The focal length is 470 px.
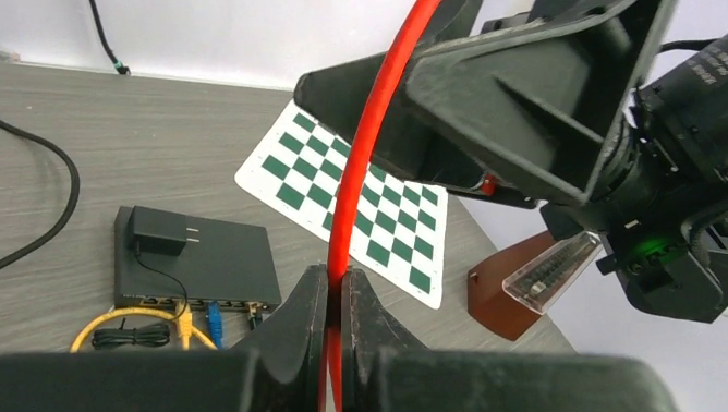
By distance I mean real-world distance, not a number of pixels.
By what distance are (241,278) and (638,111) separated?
0.37 m

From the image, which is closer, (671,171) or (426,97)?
(426,97)

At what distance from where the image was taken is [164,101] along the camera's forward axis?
2.032 ft

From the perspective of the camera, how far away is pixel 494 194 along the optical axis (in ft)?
0.70

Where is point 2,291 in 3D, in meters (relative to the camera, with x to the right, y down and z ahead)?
(-0.291, 0.069, 0.359)

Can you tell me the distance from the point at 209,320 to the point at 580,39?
0.38 m

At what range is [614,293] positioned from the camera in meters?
0.80

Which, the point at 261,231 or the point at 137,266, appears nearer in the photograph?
the point at 137,266

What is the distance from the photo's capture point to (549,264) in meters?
0.67

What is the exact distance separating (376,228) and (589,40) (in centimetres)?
54.6

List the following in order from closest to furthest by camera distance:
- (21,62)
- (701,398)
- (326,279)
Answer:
1. (326,279)
2. (21,62)
3. (701,398)

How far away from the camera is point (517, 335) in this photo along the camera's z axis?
0.71 meters

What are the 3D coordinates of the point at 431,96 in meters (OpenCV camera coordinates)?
(0.019, -0.032, 0.139)

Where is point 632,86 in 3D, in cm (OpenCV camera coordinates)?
(9.6, -4.2, 17.3)

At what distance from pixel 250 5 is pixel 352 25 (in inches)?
8.27

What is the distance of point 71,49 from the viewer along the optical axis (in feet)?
1.83

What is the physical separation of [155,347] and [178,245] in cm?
9.5

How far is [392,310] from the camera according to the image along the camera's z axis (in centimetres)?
61.2

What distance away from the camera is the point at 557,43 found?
0.17 metres

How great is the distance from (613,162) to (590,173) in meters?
0.08

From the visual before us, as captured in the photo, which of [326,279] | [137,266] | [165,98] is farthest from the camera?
[165,98]

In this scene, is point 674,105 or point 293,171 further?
point 293,171

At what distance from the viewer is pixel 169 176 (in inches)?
21.29
